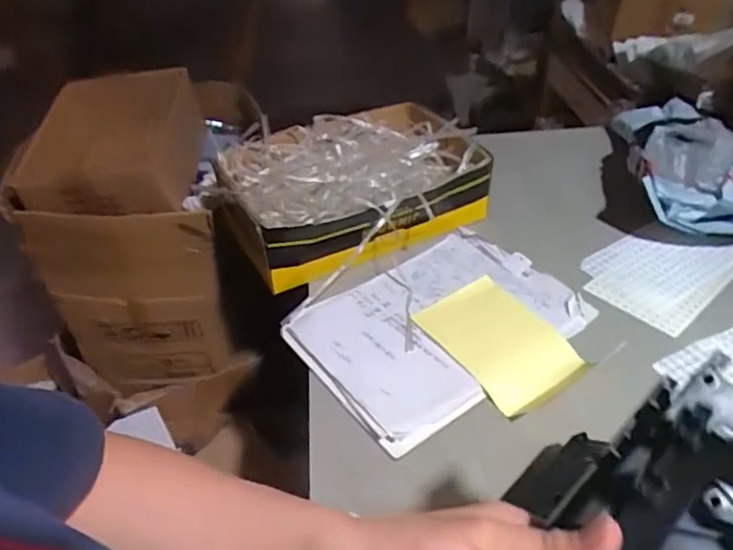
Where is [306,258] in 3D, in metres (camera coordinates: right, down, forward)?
(-0.079, -0.022, 0.776)

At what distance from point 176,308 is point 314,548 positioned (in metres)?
0.788

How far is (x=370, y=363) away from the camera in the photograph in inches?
26.42

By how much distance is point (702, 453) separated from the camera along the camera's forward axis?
0.275 meters

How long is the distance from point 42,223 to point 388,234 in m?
0.577

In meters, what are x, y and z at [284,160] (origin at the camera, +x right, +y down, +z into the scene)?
(-0.123, -0.173, 0.890)

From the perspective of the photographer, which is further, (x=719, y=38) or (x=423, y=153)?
(x=719, y=38)

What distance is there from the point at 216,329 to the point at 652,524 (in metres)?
0.885

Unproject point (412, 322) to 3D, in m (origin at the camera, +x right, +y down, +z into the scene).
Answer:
(0.056, 0.058, 0.717)

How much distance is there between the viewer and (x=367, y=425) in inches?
24.09

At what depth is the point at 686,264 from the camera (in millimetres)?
793

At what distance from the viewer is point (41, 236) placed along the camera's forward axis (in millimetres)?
973

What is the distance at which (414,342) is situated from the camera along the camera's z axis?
69.9 cm

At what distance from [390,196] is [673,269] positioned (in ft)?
1.285

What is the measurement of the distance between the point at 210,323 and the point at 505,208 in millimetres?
546

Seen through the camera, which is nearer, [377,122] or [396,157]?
[396,157]

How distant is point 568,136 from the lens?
108.1 centimetres

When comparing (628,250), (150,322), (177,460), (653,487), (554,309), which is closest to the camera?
(653,487)

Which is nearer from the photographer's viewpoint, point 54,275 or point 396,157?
point 396,157

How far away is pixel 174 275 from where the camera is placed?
99.0 centimetres

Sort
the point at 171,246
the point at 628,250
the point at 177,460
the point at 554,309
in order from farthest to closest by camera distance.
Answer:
the point at 171,246, the point at 628,250, the point at 554,309, the point at 177,460

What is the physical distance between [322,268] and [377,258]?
0.297 ft

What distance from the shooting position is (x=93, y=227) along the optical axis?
3.116 ft
